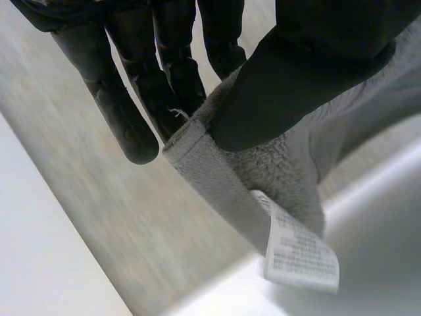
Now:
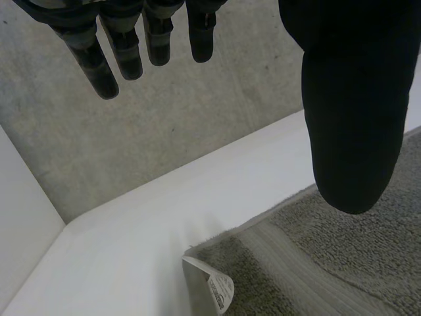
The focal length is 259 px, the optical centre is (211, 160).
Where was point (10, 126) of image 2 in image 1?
[86, 232]
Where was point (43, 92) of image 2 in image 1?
[114, 193]
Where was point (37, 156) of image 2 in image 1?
[111, 258]
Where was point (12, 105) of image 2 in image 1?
[87, 210]
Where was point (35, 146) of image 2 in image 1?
[109, 248]
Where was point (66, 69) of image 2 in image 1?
[134, 167]
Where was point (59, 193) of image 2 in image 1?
[135, 295]
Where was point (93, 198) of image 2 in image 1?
[170, 297]
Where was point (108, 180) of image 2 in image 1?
[183, 274]
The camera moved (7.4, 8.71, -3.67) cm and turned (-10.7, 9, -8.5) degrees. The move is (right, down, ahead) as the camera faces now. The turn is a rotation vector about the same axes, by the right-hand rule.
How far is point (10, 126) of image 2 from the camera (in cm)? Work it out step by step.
In image 1: (86, 232)
Lens distortion: small
With the camera's turn undone = (86, 232) rotated by (10.7, -9, 8.5) degrees = (29, 163)
Disparity in y = 163 - 126 = 37 px
Pixels from centre = 163 - 160 = 3 px
Depth = (focal length * move down - pixels from centre * move ahead) / disparity = (259 * 8.71 - 3 * (-3.67)) / 37 = (2255.89 - (-11.01)) / 37 = 2266.9 / 37 = 61.3 cm
